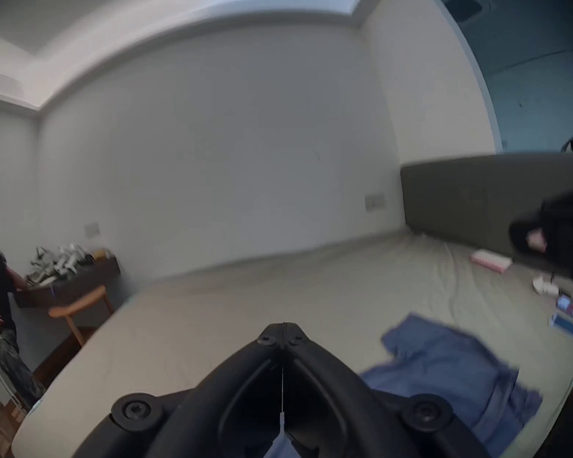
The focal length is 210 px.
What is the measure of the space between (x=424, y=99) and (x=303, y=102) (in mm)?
816

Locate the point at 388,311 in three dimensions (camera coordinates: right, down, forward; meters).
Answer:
(0.326, 0.261, 0.582)

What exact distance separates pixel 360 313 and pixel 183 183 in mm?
1231

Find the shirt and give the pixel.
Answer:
(445,368)

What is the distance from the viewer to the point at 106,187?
1110mm

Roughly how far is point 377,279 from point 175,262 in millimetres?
1245

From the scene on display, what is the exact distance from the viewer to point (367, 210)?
4.838 feet

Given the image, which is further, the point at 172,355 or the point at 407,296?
the point at 407,296

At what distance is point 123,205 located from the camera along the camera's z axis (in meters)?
1.162

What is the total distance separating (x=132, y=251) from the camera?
1.225 metres

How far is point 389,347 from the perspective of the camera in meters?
0.433

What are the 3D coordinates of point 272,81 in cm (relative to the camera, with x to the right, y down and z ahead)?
(-9.1, -102.7, 121.6)

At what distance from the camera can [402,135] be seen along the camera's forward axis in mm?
1270

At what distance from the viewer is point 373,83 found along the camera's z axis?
4.325ft

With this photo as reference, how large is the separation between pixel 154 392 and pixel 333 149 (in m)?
1.558

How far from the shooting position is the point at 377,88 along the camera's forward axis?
1.326 metres

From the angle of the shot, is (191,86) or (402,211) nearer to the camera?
(191,86)

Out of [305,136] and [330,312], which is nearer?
[330,312]
